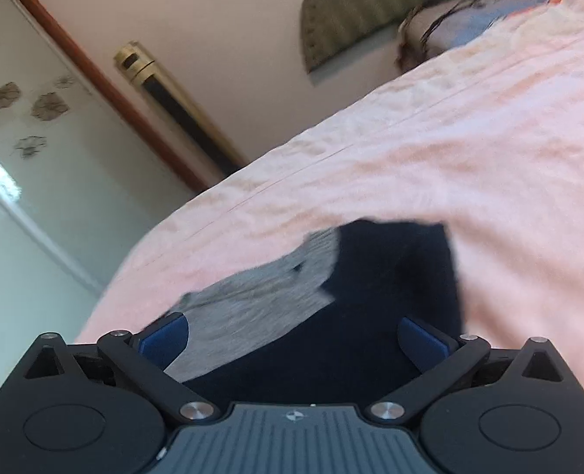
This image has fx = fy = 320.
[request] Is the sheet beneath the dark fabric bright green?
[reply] No, it is pale pink.
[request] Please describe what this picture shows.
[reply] A black gripper with blue pads is positioned at a piece of dark and grey fabric lying on a pale pink sheet, with a blurred background behind it.
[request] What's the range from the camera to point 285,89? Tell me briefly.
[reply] About 119.1 cm from the camera.
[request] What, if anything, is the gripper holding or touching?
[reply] Possibly touching the dark fabric.
